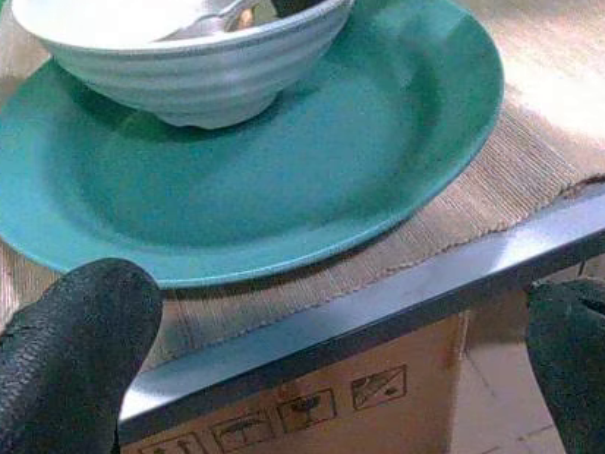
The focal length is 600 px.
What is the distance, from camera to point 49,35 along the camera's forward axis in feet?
0.712

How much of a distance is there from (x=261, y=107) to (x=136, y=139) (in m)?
0.063

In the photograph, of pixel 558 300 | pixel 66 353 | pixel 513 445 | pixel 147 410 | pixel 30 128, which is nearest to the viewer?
pixel 66 353

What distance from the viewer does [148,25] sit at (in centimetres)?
29.5

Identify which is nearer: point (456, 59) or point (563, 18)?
point (456, 59)

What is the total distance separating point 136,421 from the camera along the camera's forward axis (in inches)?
7.42

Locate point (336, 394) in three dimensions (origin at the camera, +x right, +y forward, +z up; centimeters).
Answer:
(2.8, 49.0, -13.8)

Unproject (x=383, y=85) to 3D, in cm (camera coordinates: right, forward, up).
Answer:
(3.7, 27.7, 6.5)

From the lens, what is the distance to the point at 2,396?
6.1 cm

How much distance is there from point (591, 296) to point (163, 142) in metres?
0.225

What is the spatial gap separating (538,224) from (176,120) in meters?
0.152

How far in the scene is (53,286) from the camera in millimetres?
86

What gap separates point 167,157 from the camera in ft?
0.891

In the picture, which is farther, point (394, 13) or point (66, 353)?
point (394, 13)

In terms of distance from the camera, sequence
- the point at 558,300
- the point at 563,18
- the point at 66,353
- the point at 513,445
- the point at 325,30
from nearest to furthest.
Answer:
the point at 66,353
the point at 558,300
the point at 325,30
the point at 563,18
the point at 513,445

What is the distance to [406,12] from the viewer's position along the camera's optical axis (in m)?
0.287

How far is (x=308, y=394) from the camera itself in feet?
1.556

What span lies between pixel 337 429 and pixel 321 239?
379mm

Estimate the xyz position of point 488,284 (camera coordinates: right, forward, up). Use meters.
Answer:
(0.065, 0.209, -0.020)

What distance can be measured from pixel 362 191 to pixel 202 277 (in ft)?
0.265

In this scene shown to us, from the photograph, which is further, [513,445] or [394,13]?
[513,445]

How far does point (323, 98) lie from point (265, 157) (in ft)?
0.143

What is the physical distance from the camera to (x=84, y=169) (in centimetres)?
26.4
